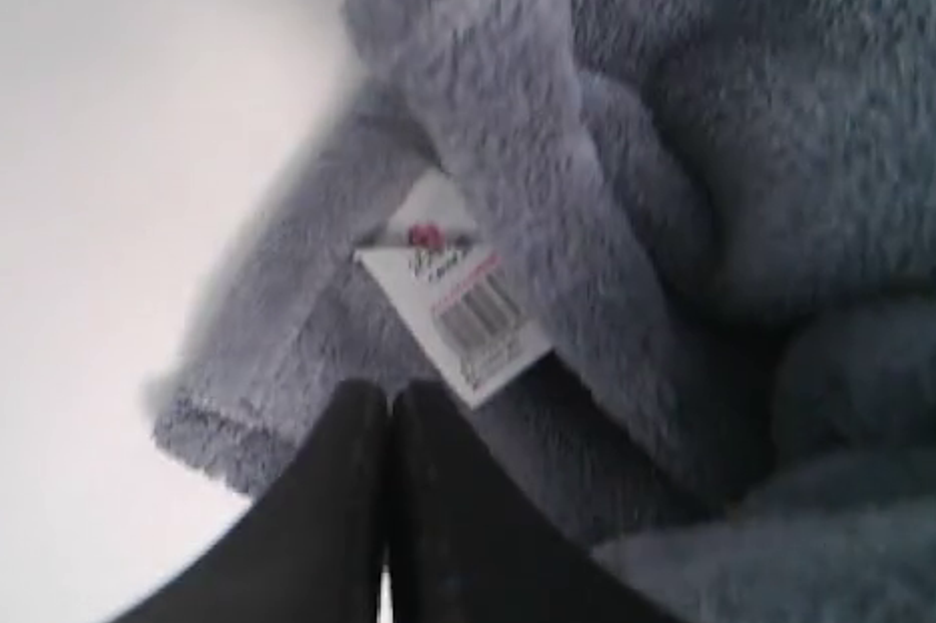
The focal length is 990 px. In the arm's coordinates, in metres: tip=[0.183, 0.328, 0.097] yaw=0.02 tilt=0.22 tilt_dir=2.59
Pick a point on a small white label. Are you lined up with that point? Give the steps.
Small white label: at (459, 299)
Spot straight below the gripper: (454, 295)
Offset right in the picture ≈ 0.001 m
Offset up in the picture ≈ -0.001 m
Picture right, in the arm's axes = (cos(yaw), sin(yaw)) = (cos(0.02), sin(0.02)) = (1.000, 0.020)
Picture up, in the arm's axes = (-sin(yaw), cos(yaw)) = (-0.020, 1.000)
Move = offset right · picture right + offset up · picture up = 0.001 · (1.000, 0.020) + (-0.001) · (-0.020, 1.000) = (0.001, -0.001) m
New position = tip + move = (0.183, 0.328) + (0.001, -0.001) = (0.184, 0.327) m
Length of the move = √(0.001² + (-0.001)²) = 0.001 m
Lined up (within 0.02 m)? 0.001 < 0.02, so yes
